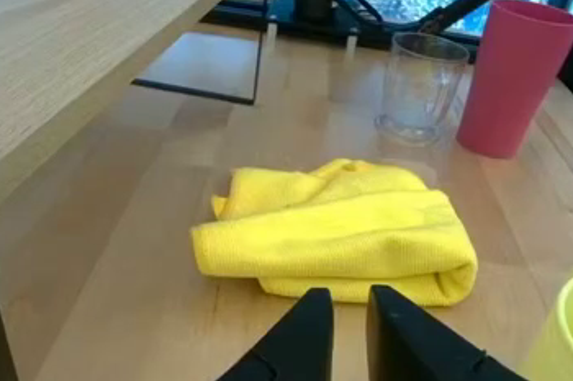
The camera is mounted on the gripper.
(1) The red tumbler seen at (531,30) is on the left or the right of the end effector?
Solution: right
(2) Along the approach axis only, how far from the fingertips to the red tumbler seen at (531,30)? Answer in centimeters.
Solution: about 36.3 cm
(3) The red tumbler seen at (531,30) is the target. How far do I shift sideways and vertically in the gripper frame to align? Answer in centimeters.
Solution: right: 18.0 cm, then up: 5.1 cm
